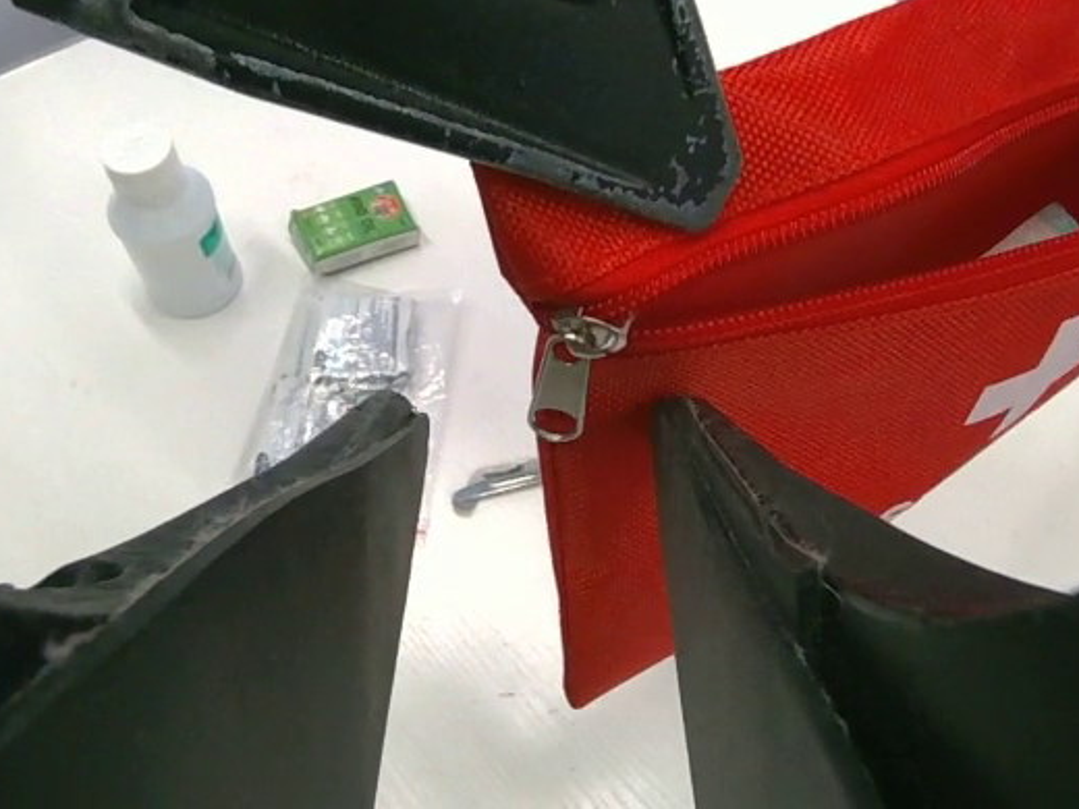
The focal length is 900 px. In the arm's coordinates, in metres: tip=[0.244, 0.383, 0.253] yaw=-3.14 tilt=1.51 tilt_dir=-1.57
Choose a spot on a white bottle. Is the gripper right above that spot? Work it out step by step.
White bottle: pixel (164, 218)
Where the gripper would land: (536, 416)
Error right in the image ≈ -0.154 m
Error up in the image ≈ 0.183 m
Image right, in the arm's axes = (cos(yaw), sin(yaw)) = (cos(-3.14), sin(-3.14)) = (-1.000, -0.002)
Image up, in the arm's axes = (-sin(yaw), cos(yaw)) = (0.002, -1.000)
Move = error right * image right + error up * image up = -0.154 * (-1.000, -0.002) + 0.183 * (0.002, -1.000) = (0.154, -0.183) m
Goal = tip + move = (0.244, 0.383) + (0.154, -0.183) = (0.398, 0.200) m
Distance to move = sqrt(0.154^2 + (-0.183)^2) = 0.239 m
Lined up (within 0.02 m)? 0.239 >= 0.02, so no
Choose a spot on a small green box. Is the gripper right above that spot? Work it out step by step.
Small green box: pixel (360, 227)
Where the gripper would land: (536, 416)
Error right in the image ≈ -0.082 m
Error up in the image ≈ 0.228 m
Image right, in the arm's axes = (cos(yaw), sin(yaw)) = (cos(-3.14), sin(-3.14)) = (-1.000, -0.002)
Image up, in the arm's axes = (-sin(yaw), cos(yaw)) = (0.002, -1.000)
Move = error right * image right + error up * image up = -0.082 * (-1.000, -0.002) + 0.228 * (0.002, -1.000) = (0.082, -0.228) m
Goal = tip + move = (0.244, 0.383) + (0.082, -0.228) = (0.326, 0.155) m
Distance to move = sqrt(0.082^2 + (-0.228)^2) = 0.242 m
Lined up (within 0.02 m)? 0.242 >= 0.02, so no
